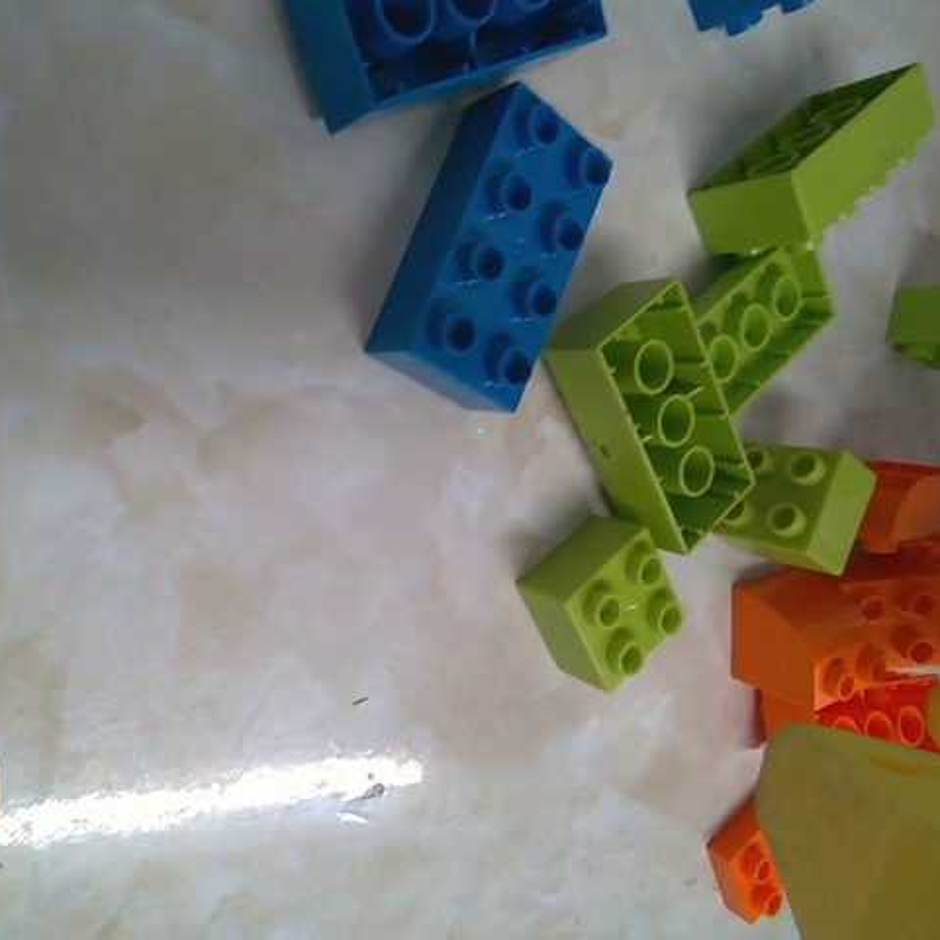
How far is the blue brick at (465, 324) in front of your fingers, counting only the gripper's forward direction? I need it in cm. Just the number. 8.8
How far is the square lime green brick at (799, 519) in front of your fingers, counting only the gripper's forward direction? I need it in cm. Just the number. 11.6
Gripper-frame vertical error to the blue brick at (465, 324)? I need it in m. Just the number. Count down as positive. -0.030
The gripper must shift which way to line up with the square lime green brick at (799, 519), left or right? right
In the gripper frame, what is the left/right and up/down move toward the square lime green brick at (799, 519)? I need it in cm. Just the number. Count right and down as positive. +11.7, +3.2
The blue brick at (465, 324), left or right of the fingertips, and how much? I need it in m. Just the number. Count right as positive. +0.018
